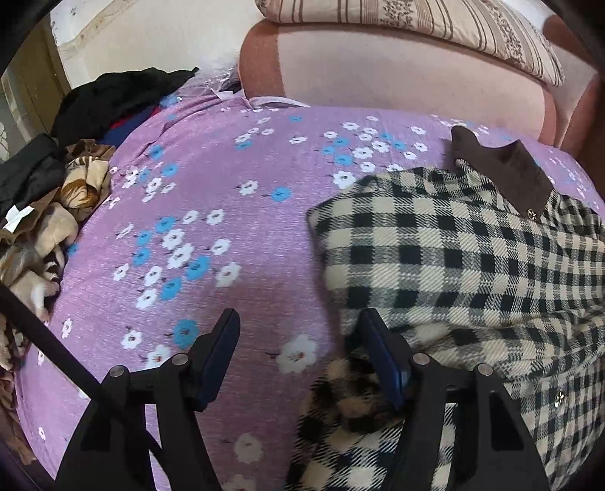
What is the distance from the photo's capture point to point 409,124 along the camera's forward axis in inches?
11.43

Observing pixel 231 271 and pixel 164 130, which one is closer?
pixel 231 271

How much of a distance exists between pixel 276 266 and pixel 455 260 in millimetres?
123

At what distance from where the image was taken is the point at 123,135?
343 mm

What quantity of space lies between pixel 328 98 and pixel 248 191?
0.292 metres

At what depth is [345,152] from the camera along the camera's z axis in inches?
9.78

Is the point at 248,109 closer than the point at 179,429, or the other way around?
the point at 179,429

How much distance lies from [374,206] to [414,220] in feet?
0.092

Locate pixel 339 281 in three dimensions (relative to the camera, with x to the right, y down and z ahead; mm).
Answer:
(21, 16, 126)

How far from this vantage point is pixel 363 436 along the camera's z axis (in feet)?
0.275

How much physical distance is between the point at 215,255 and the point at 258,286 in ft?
0.163

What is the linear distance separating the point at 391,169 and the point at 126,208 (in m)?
0.330

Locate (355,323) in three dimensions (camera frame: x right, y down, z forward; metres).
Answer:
(0.029, 0.038, 0.117)

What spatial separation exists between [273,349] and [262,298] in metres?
0.037

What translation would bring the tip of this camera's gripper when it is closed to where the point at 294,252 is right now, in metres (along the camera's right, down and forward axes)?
(-0.005, -0.035, 0.046)

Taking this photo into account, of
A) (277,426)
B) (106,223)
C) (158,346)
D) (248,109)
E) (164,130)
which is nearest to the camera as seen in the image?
(277,426)

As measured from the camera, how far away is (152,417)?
0.107m

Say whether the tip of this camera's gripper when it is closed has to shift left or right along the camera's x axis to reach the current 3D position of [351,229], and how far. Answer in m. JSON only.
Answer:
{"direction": "right", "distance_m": 0.031}

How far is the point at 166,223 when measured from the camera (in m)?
0.213

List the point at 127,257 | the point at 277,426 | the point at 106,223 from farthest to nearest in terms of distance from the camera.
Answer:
the point at 106,223 → the point at 127,257 → the point at 277,426

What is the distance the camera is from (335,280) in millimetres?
128

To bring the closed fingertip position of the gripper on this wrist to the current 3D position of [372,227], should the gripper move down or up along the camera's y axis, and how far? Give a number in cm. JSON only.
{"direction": "up", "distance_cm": 5.0}

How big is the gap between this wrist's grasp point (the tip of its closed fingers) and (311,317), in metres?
0.019

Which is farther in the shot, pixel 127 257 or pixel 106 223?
pixel 106 223

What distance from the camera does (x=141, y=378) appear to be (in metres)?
0.062

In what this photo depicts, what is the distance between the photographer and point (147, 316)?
15.4 centimetres

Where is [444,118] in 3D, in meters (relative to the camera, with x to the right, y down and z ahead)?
(0.265, -0.245, 0.314)
